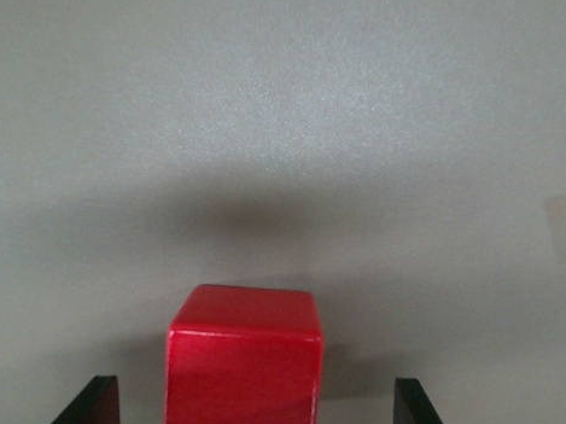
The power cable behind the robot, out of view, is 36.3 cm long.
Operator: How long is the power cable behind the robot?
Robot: The power cable is 36.3 cm long.
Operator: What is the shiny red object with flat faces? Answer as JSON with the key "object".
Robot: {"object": "block"}
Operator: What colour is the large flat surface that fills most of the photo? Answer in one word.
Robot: Grey
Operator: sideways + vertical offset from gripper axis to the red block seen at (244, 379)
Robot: left 0.3 centimetres / up 0.9 centimetres
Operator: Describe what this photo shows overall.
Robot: A glossy red block sits on a plain grey surface at the bottom of the view, partly cut off by the edge of the photo. The dark tips of a gripper are visible on either side of it. Soft shadows and a bright patch of light fall across the surface.
